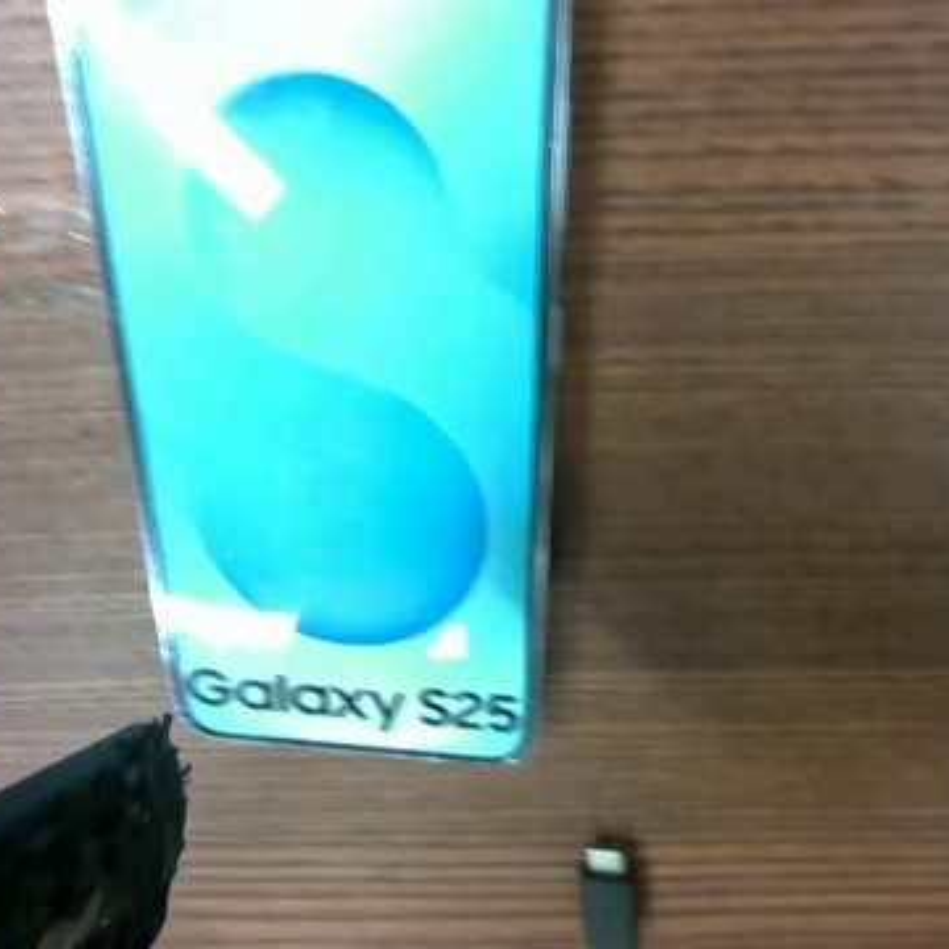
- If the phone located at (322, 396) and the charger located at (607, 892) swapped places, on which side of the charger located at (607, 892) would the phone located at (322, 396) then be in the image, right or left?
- right
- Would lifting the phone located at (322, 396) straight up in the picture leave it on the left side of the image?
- yes
